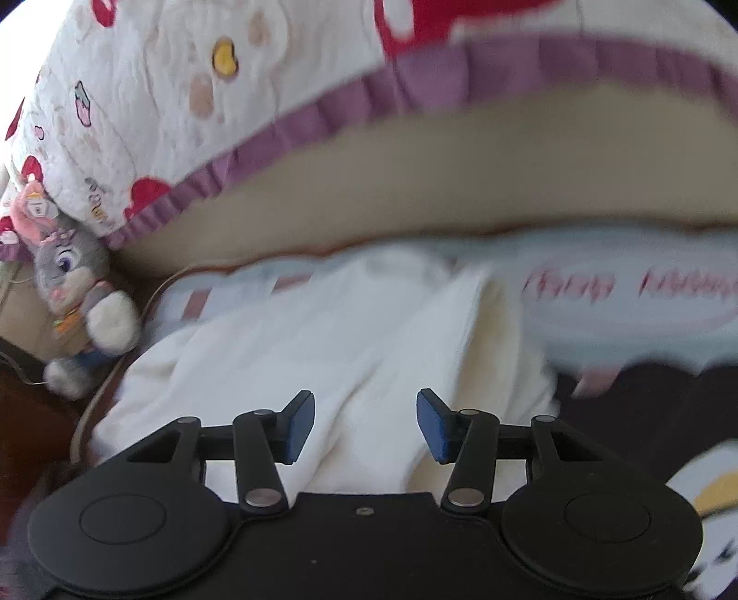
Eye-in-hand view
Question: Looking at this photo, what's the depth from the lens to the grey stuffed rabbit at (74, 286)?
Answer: I'd estimate 54cm.

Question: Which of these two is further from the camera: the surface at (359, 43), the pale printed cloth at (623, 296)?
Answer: The pale printed cloth at (623, 296) is deeper.

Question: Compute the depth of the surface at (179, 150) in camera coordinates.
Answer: It's 34cm away.

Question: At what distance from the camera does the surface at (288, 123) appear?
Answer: Estimated at 29cm.

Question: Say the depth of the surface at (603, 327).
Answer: It's 24cm away.

